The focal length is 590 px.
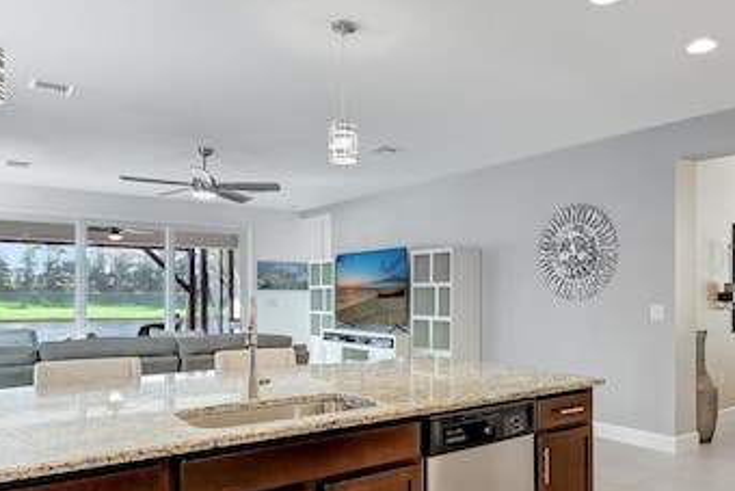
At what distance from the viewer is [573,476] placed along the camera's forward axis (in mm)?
2621

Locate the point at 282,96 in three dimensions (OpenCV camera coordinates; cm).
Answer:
(-56, -100, 426)

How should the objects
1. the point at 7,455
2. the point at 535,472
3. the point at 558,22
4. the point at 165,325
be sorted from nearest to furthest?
the point at 7,455 < the point at 535,472 < the point at 558,22 < the point at 165,325

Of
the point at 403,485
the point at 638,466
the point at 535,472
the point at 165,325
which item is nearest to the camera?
the point at 403,485

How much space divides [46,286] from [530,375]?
285 inches

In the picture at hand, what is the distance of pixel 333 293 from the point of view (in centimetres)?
828

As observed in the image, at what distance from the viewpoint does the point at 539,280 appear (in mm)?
5652

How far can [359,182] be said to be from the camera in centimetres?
735

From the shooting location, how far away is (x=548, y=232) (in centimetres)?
557

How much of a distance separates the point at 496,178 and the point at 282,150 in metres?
2.21

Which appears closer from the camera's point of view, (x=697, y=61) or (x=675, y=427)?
(x=697, y=61)

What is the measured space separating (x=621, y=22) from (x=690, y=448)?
3400mm

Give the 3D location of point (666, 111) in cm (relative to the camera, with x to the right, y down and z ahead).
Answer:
(225, -99, 429)

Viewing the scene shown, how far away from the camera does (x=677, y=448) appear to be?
4363 mm

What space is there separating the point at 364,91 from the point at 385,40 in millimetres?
856

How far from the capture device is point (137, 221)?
8688mm

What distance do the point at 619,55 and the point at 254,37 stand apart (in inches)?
79.9

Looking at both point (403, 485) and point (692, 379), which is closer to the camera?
point (403, 485)

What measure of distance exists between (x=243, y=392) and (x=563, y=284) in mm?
3716

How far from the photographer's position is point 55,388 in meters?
2.71

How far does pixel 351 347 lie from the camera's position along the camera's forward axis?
7.65m

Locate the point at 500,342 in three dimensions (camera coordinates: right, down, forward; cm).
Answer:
(143, 105, 607)

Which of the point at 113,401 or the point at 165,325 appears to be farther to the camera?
the point at 165,325
